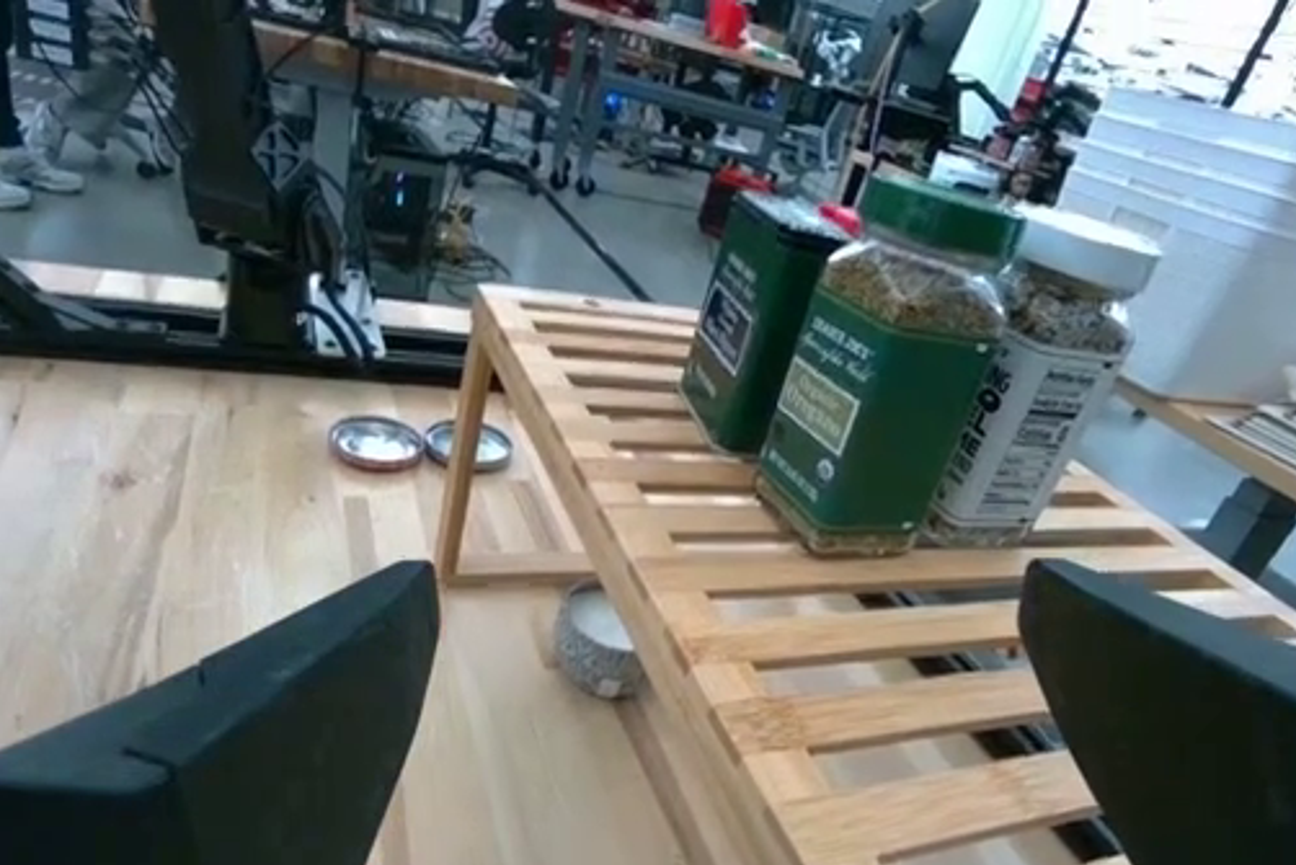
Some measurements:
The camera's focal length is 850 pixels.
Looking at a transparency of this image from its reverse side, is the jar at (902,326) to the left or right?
left

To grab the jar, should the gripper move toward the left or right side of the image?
right

